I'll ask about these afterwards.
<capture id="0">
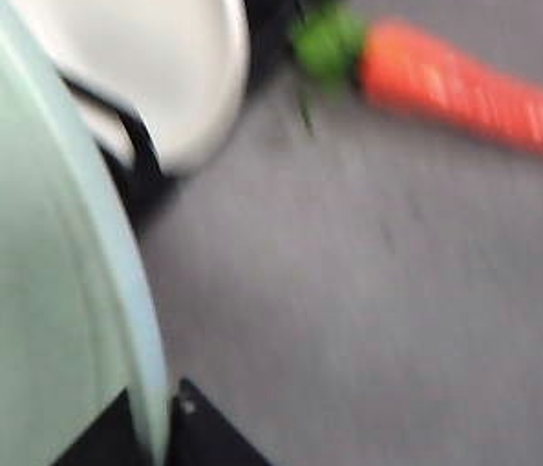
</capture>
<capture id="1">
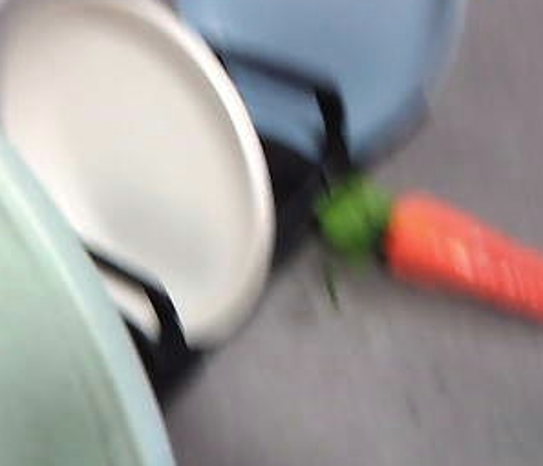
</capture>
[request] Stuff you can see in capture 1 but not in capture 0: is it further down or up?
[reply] up
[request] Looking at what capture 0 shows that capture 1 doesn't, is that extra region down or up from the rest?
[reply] down
